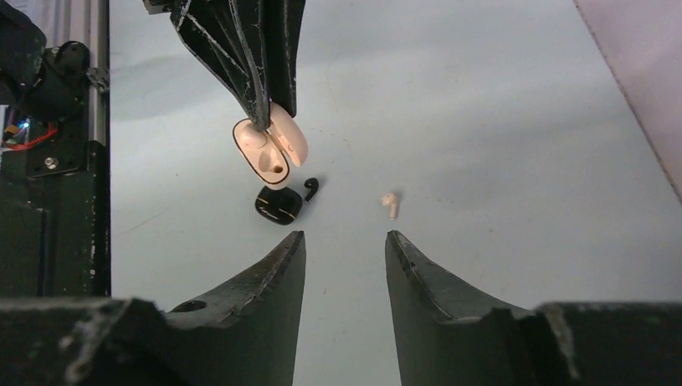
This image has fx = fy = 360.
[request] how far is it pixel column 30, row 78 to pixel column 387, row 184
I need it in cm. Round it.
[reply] 42 cm
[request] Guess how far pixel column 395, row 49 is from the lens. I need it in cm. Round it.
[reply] 52 cm
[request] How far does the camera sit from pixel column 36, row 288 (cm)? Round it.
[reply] 42 cm
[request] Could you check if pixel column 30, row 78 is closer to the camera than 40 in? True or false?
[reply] true
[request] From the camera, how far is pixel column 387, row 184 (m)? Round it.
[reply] 0.46 m
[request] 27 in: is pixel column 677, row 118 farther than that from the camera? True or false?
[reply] false
